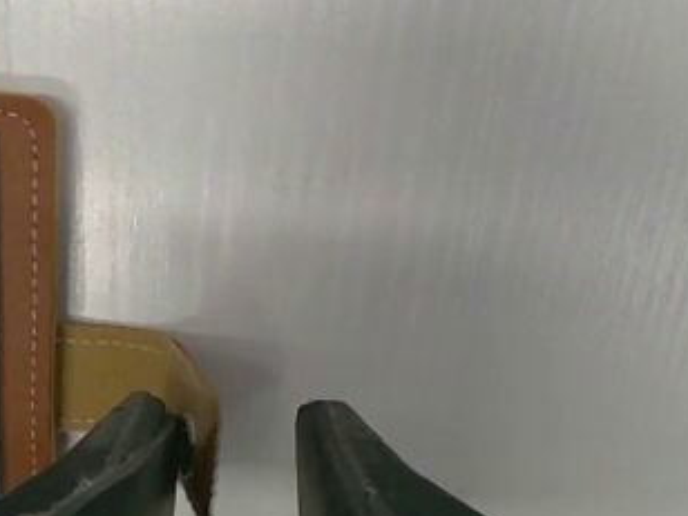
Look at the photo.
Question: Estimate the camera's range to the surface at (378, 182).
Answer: Approximately 150 mm.

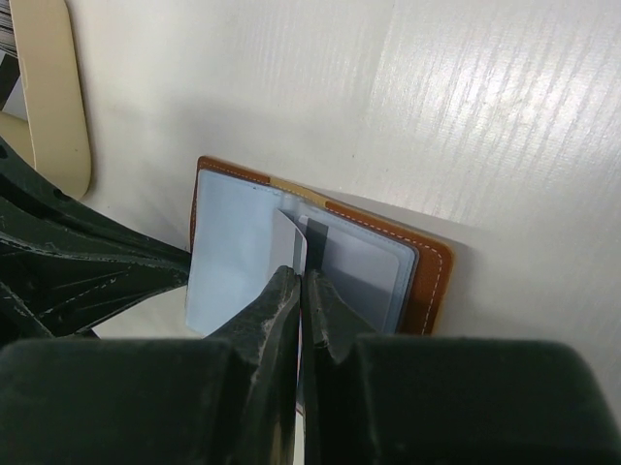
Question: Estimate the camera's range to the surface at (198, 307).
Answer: Approximately 220 mm.

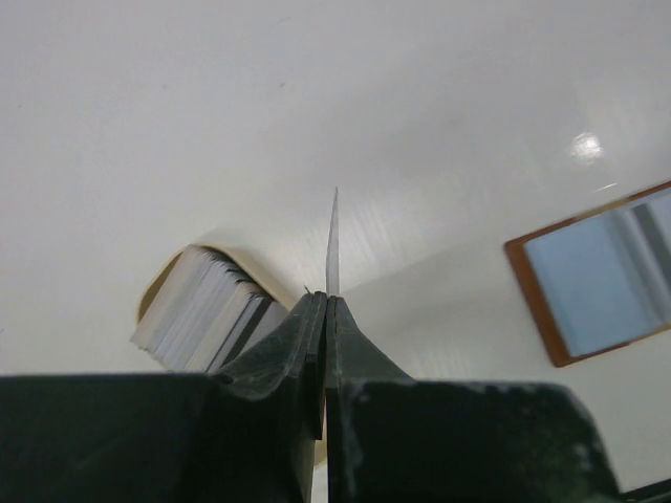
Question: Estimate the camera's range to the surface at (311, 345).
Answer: Approximately 98 mm.

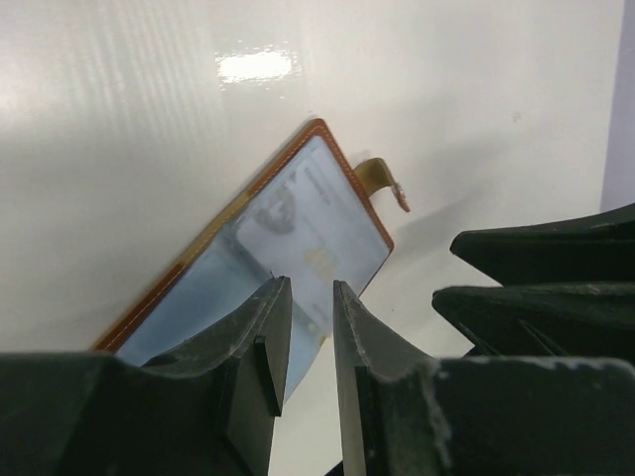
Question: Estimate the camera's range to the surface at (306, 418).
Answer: Approximately 239 mm.

